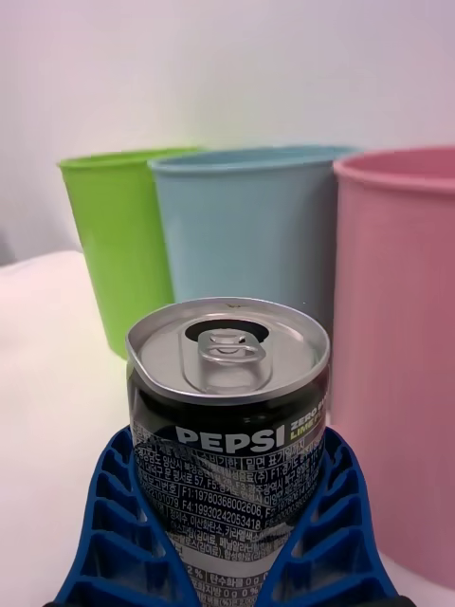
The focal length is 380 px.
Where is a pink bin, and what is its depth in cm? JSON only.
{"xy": [393, 344], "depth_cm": 17.1}
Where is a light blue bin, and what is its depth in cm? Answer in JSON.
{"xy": [274, 224], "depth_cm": 23.7}
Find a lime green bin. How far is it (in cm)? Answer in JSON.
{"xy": [116, 211], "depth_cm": 35.1}
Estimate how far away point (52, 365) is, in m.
0.45
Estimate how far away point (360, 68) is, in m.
0.30
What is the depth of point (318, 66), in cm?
32.6
